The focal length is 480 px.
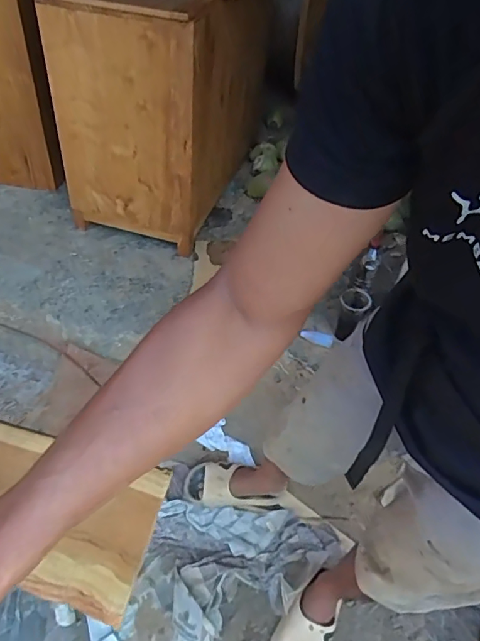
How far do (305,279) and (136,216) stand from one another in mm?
1498

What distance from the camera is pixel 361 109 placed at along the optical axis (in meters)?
0.257

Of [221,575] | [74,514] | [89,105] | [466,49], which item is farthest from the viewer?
[89,105]

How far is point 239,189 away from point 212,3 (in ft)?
2.817

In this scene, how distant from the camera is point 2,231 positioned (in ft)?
5.874

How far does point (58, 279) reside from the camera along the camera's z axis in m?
1.661

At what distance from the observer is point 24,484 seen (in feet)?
1.077

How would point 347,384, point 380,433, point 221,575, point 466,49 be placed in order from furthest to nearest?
point 221,575, point 347,384, point 380,433, point 466,49

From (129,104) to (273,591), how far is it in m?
1.341

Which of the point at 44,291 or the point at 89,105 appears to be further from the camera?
the point at 44,291

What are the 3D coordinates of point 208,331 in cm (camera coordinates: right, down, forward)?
(-2.4, 0.7, 36.1)

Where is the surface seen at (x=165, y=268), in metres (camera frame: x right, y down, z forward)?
(-0.270, -0.191, 1.707)

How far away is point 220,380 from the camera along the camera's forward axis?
1.180ft

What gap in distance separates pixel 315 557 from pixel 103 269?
44.42 inches

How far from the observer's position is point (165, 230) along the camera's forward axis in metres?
1.700

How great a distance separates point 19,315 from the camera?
5.262ft

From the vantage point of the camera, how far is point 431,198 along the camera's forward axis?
0.286 meters

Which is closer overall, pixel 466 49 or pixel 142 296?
pixel 466 49

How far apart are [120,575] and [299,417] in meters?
0.394

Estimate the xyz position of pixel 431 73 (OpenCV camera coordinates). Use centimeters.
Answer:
(8.8, -11.4, 22.0)

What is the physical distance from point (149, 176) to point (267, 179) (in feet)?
2.121

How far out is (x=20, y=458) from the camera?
544 millimetres

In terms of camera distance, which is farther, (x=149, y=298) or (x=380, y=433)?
(x=149, y=298)
